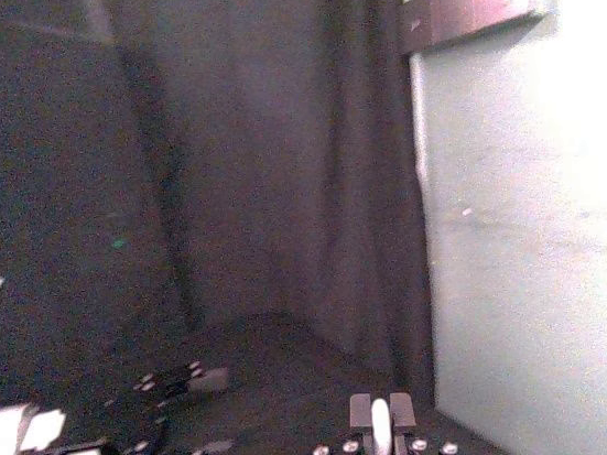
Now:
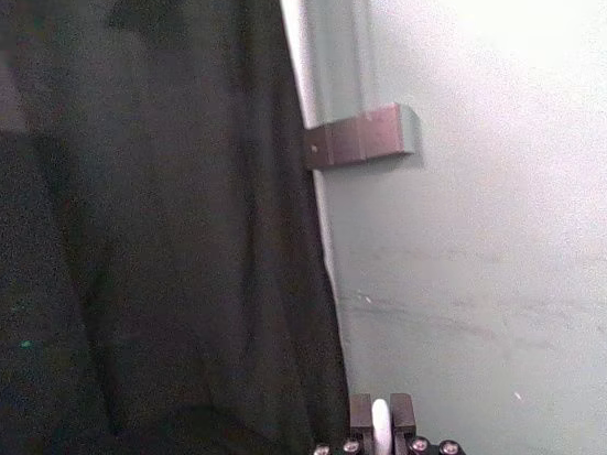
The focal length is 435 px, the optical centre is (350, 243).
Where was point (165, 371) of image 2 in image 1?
[241, 273]
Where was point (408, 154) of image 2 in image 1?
[537, 19]
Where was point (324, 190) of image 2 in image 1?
[423, 77]
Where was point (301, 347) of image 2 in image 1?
[384, 261]
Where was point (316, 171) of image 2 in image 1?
[415, 55]
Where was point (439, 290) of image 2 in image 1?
[560, 197]
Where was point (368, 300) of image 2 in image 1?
[466, 211]
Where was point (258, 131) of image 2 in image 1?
[348, 5]
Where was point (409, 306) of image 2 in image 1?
[517, 219]
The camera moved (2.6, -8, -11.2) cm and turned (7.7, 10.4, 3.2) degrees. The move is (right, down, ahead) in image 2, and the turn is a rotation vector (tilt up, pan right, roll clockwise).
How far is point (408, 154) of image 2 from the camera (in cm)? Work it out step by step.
Same point in image 1: (537, 19)
Lens distortion: small
Corrected for the turn = (537, 19) rotated by (-7.7, -10.4, -3.2) degrees = (432, 92)
Parallax in y = 92 - 154 = -62 px
Pixels from centre = 92 - 243 = -151 px
Depth = (focal length * move down - pixels from centre * move ahead) / parallax = (435 * (-8) - (-151) * (-11.2)) / (-62) = (-3480 - 1691.2) / (-62) = -5171.2 / (-62) = 83.4 cm
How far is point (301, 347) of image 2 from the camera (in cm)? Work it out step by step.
Same point in image 1: (384, 261)
Lens distortion: small
Corrected for the turn = (384, 261) rotated by (-7.7, -10.4, -3.2) degrees = (307, 321)
Parallax in y = 321 - 347 = -26 px
Pixels from centre = 321 - 243 = 78 px
Depth = (focal length * move down - pixels from centre * move ahead) / parallax = (435 * (-8) - 78 * (-11.2)) / (-26) = (-3480 - (-873.6)) / (-26) = -2606.4 / (-26) = 100.2 cm
